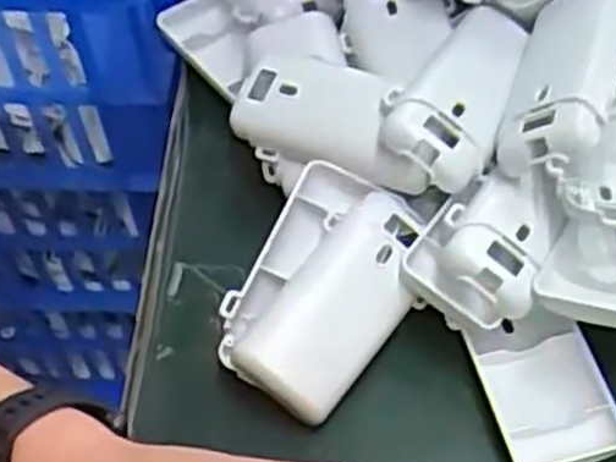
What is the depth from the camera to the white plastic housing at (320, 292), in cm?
37.0
